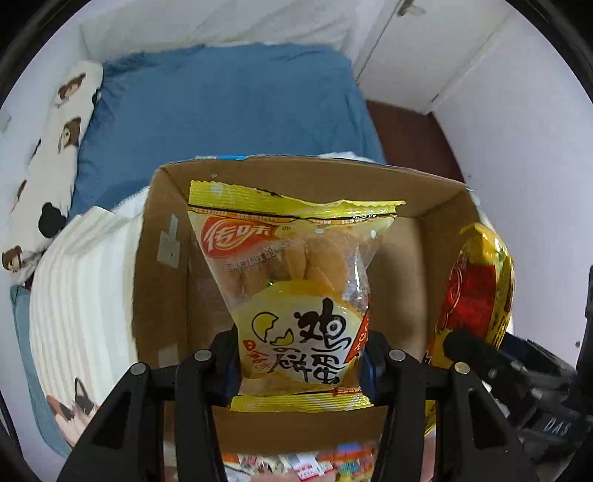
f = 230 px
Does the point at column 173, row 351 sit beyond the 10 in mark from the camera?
No
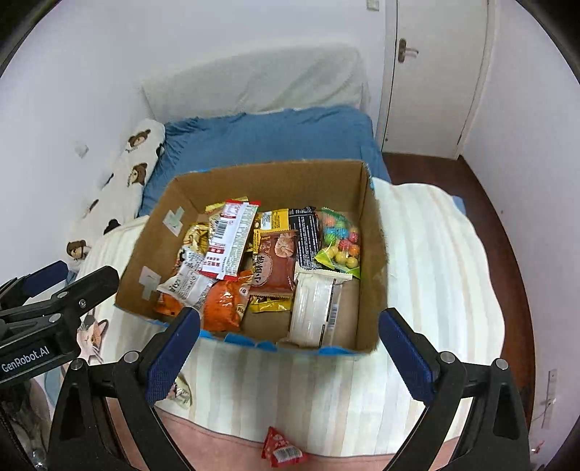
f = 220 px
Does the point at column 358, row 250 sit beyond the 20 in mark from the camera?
No
